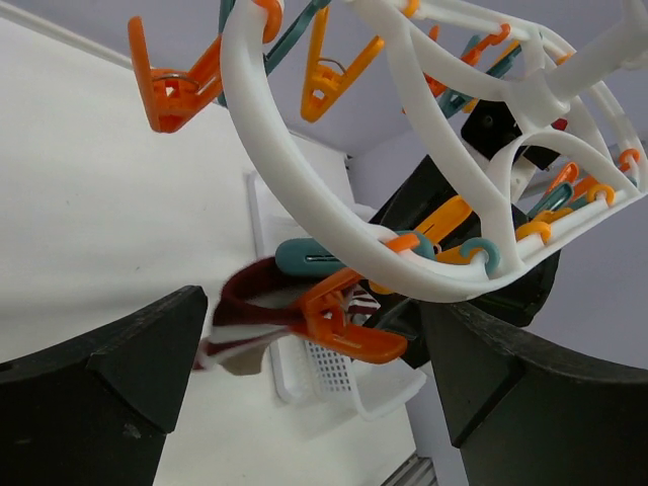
**Which one's further back, the point at <495, 465> or the point at <240, 249>? Reply in plain English.**
The point at <240, 249>.

**How far away from the viewer does the point at <25, 147> sit (centimetres)? Reply in plain English.**
The point at <25, 147> sits about 40.3 cm away.

**Estimate the extra distance from the camera to the point at <610, 246> compared with the point at <447, 284>. Give it in centimetres. Reply in plain English.**
That's about 57.7 cm.

**Need depth of the point at <366, 379> from the camera. Give it in centimetres. Reply in plain English.**
Approximately 75.2 cm.

**distance camera the point at <147, 253>
Give it in centimetres. Reply in plain English.**
The depth is 47.9 cm.

**What's the length of the vector from the point at <610, 246> to the point at <495, 465> (centimetres)? Reply in plain English.**
roughly 76.0 cm

**distance the point at <240, 249> and the point at <366, 379>
Give it in centimetres. Reply in plain English.**
Around 35.2 cm.

